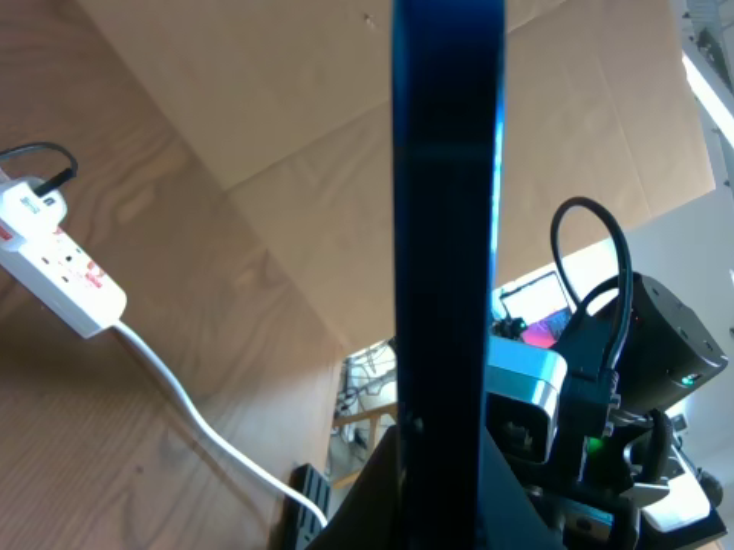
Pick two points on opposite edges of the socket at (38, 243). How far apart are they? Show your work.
Actual size ≈ 6.8 cm
Endpoints: (12, 274), (65, 213)
Apparent size = √((65 − 12)² + (274 − 213)²) = 81 px
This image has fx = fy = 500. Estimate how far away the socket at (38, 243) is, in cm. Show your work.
Depth = focal length × actual size / apparent size = 500 × 6.8 / 81 = 42.0 cm
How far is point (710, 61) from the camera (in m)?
3.162
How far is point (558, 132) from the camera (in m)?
0.845
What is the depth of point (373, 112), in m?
0.821
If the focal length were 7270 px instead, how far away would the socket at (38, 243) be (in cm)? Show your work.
Depth = focal length × actual size / apparent size = 7270 × 6.8 / 81 = 610.3 cm
